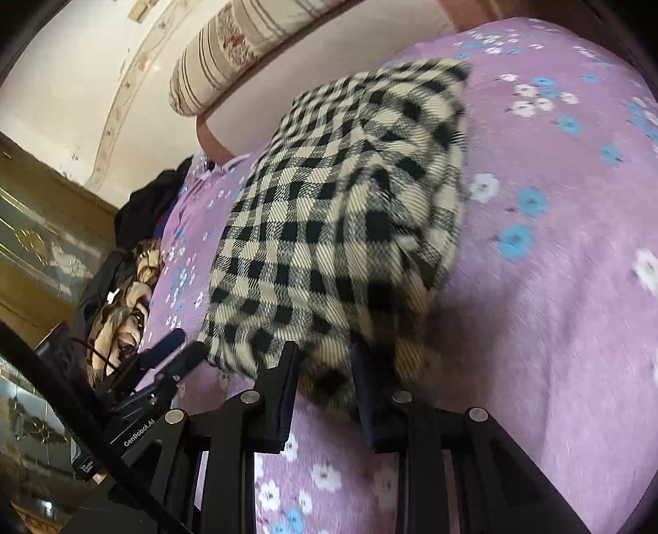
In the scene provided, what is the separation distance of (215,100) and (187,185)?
0.309 m

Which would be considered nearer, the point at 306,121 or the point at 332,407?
the point at 332,407

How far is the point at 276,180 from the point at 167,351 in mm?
187

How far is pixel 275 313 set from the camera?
0.130 metres

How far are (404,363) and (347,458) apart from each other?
0.060m

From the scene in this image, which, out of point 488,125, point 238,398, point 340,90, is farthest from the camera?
point 340,90

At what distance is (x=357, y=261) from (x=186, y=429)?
8.7cm

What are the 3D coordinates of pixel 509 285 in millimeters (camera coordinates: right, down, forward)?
(85, 7, 97)

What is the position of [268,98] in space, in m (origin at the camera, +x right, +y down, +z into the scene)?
(-0.127, -0.366, 0.449)

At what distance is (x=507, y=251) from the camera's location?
0.105 meters

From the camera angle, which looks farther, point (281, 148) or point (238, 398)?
point (281, 148)

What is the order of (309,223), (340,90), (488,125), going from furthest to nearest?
(340,90)
(488,125)
(309,223)

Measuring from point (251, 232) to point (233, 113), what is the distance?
498 millimetres

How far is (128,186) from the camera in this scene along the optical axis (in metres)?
0.970

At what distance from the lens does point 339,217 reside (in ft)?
0.358

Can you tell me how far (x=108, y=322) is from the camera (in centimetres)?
42.3

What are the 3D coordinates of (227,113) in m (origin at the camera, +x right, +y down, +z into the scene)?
(-0.236, -0.368, 0.488)

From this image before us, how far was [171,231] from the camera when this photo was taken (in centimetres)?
60.9

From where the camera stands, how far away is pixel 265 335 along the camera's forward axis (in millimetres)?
131

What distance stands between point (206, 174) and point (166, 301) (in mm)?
384

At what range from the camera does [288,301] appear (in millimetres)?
126

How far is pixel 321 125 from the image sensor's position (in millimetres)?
172
